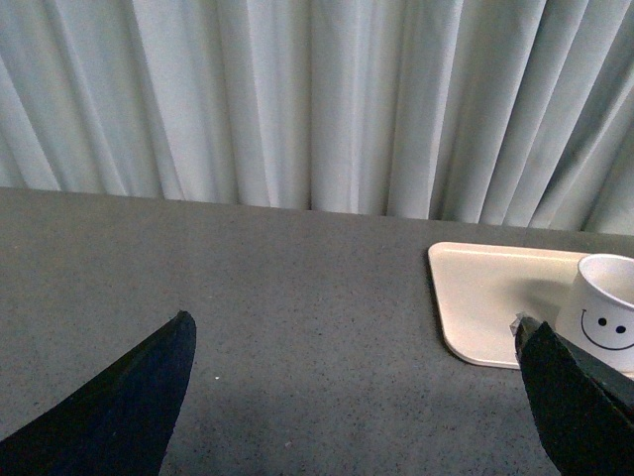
The approach depth from the fingertips to the mug is about 8.1 inches.
The sideways correction needed to align the end effector with the mug is 10.0 inches right.
